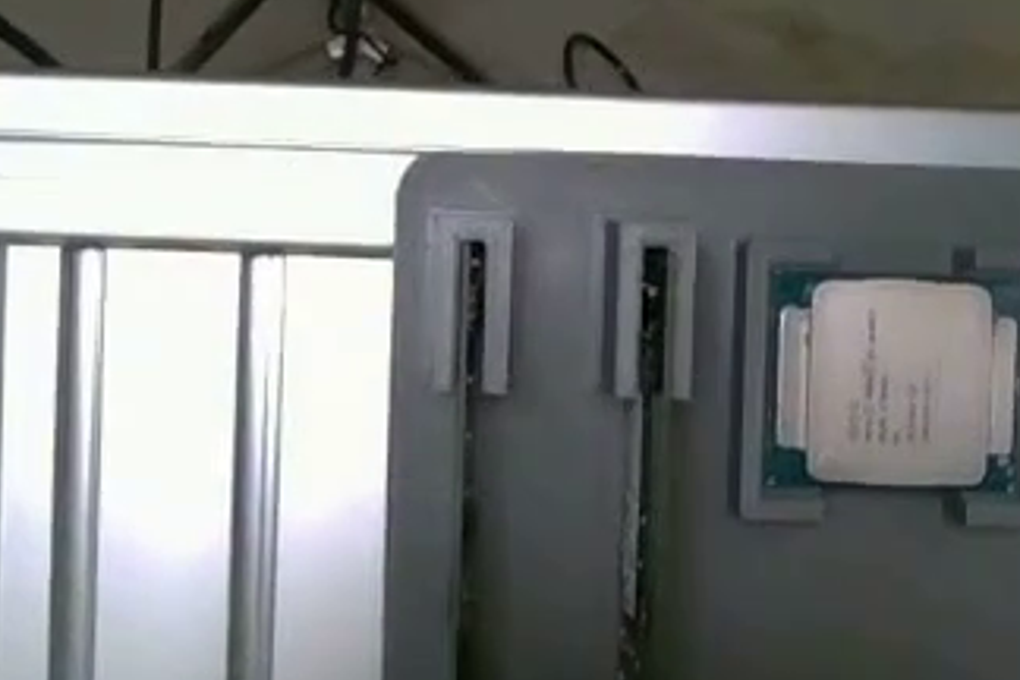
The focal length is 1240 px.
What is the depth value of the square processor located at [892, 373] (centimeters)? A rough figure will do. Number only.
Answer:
25
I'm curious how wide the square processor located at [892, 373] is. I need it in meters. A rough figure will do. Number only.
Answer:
0.05
